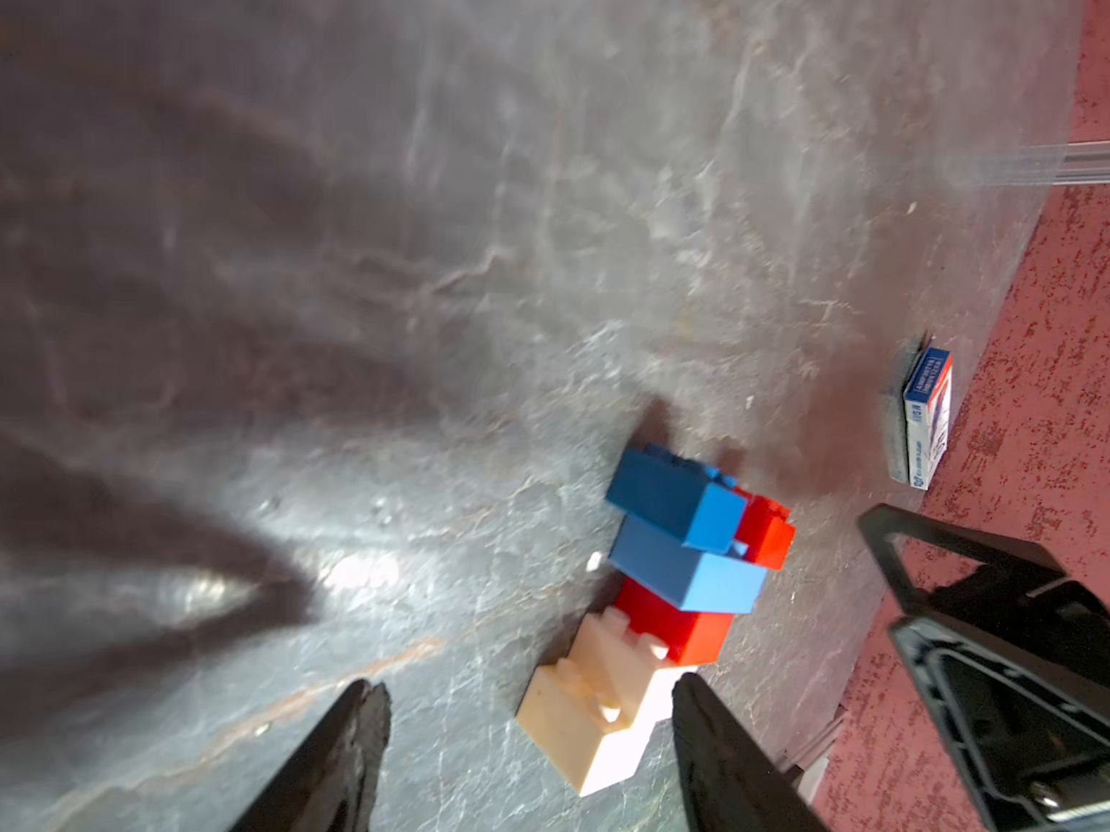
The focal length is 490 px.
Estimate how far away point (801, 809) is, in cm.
6.3
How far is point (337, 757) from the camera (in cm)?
7.4
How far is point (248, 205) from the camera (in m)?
0.078
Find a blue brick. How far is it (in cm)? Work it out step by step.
Position in the image: (701, 582)
Opposite edges: (672, 605), (694, 550)
Apparent size = √((694 - 672)² + (605 - 550)²) = 59 px
True size ≈ 1.8 cm
Distance = focal length × true size / apparent size = 490 × 1.8 / 59 = 14.9 cm
